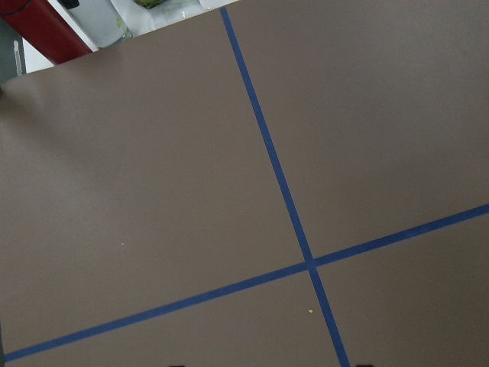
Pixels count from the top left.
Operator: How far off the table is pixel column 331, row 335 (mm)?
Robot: Measured up from the table, pixel column 331, row 335 is at 0 millimeters.
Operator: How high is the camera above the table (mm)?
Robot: The camera is 436 millimeters above the table.
